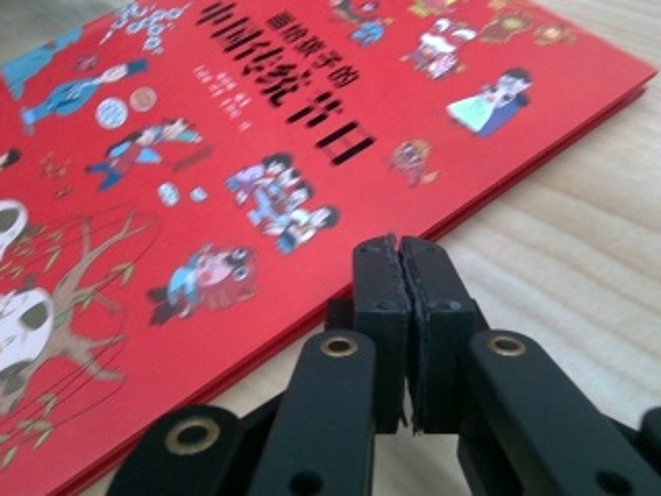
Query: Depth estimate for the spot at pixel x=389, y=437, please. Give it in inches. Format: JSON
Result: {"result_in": 4.1}
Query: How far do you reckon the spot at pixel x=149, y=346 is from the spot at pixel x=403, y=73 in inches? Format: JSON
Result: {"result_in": 4.5}
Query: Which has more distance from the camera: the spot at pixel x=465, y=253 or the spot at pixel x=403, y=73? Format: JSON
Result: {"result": "spot at pixel x=403, y=73"}
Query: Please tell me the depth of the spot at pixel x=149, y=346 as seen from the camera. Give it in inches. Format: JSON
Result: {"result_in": 4.6}
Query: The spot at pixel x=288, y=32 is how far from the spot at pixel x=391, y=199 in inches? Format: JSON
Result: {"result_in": 3.5}
